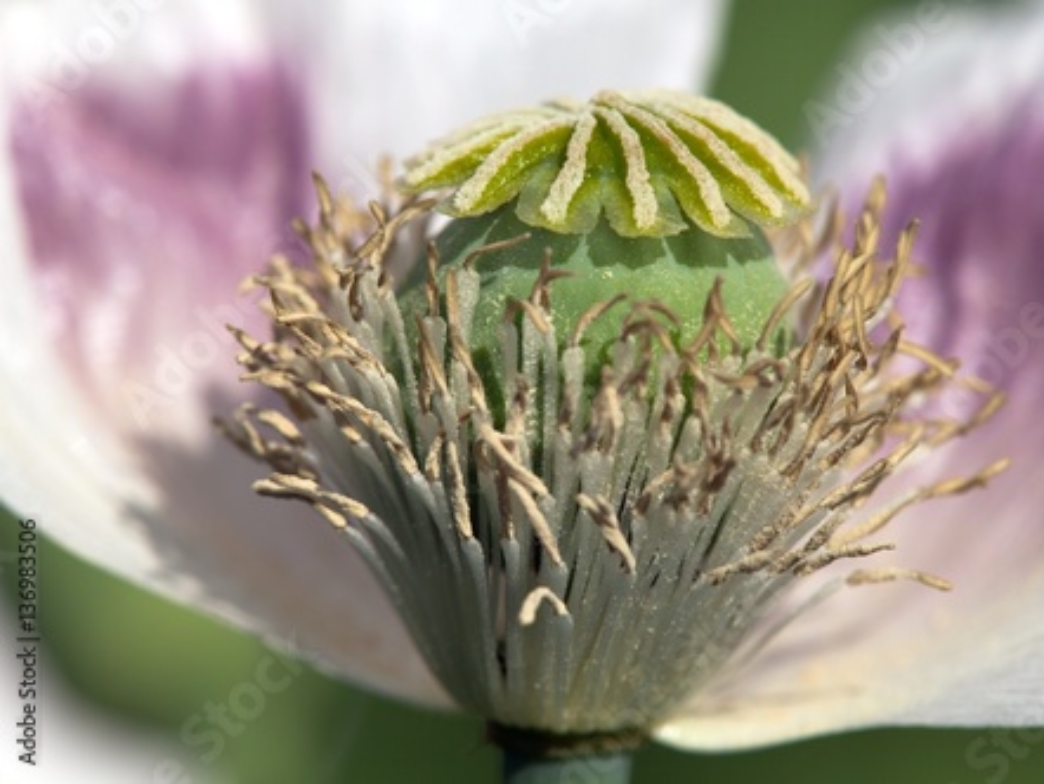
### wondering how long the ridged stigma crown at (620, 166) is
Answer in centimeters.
1.7

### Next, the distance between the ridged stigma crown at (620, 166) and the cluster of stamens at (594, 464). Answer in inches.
0.5

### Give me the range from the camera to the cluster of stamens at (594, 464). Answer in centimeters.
14.2

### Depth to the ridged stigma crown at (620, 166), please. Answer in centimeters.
14.6

